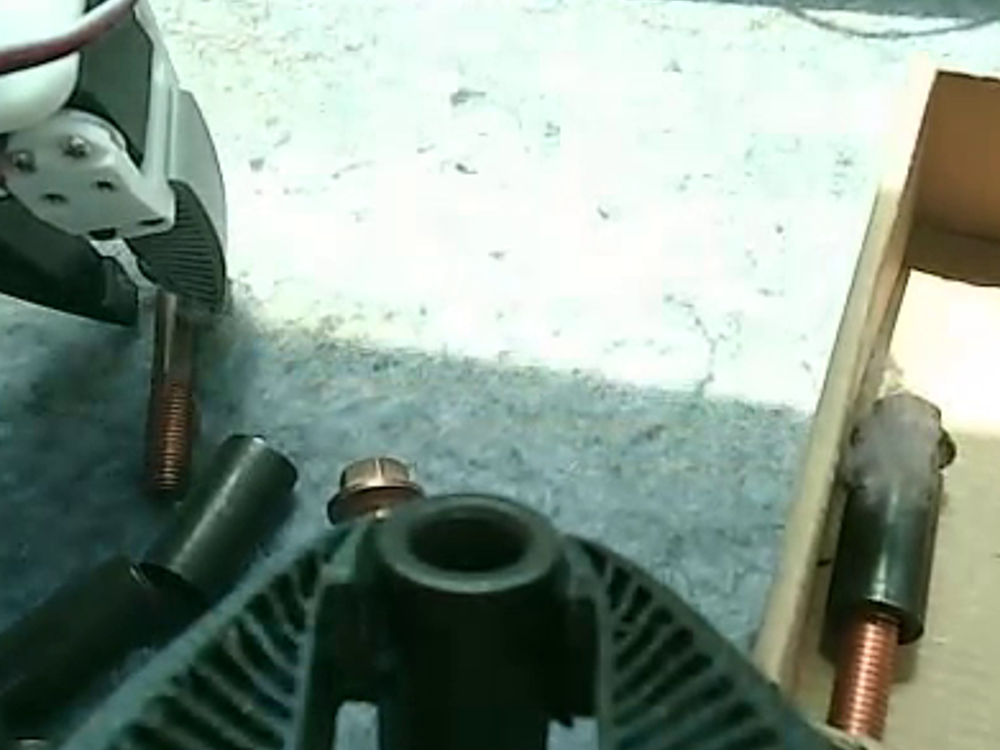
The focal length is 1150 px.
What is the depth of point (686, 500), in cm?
24.6
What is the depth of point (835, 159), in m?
0.31
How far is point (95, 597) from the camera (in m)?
0.23
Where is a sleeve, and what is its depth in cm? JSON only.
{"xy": [461, 692], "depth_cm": 11.4}
